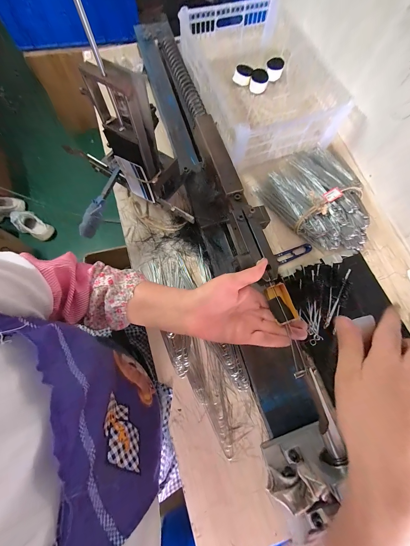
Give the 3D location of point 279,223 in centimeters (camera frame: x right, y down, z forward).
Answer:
(16.8, -11.2, 49.0)

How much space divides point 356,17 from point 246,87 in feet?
0.816

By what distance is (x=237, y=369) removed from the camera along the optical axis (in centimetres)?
39.9

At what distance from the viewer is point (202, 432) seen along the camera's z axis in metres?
0.380

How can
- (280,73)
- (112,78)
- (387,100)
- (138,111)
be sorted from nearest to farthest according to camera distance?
(112,78)
(138,111)
(387,100)
(280,73)

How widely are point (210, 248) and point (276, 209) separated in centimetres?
19.0

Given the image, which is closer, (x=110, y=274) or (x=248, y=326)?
(x=248, y=326)

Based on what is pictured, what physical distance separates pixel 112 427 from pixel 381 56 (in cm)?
75.8

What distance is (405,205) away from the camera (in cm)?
46.2

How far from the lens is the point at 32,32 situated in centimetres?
100.1

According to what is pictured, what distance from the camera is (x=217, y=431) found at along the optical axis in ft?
1.252

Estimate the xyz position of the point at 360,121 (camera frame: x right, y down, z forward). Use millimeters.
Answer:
(359, -350, 493)

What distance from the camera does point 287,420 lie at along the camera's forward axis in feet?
1.127

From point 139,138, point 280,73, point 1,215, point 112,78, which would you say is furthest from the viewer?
point 1,215

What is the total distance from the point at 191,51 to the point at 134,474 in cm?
88.4

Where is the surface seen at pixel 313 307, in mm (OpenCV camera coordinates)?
(207, 66, 409)

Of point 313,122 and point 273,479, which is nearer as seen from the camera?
point 273,479

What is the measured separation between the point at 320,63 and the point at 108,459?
32.09 inches

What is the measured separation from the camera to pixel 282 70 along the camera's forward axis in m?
0.579

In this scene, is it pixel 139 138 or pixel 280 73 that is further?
pixel 280 73

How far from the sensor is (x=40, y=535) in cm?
13.7

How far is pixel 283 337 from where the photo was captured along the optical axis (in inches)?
11.07

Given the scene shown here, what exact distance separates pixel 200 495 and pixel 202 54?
1001mm
